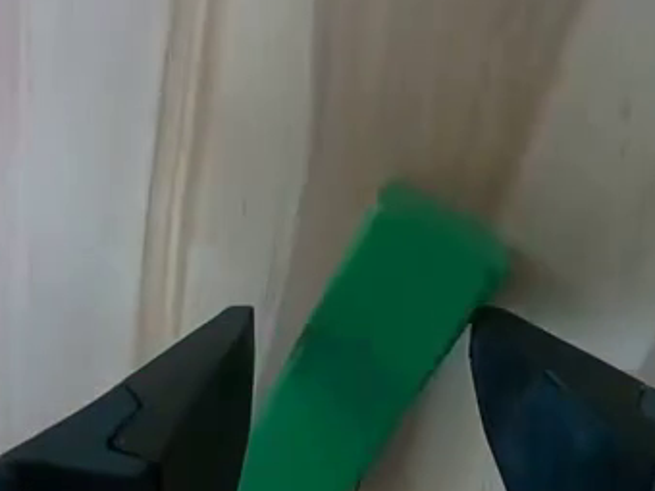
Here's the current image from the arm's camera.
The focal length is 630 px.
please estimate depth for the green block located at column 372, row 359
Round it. ~0.11 m
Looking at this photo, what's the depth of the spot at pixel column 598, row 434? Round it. ~0.07 m
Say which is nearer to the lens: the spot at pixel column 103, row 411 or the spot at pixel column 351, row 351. the spot at pixel column 103, row 411
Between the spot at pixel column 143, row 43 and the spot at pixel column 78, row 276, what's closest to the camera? the spot at pixel column 143, row 43
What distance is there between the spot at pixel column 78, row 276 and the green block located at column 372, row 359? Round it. ~0.07 m
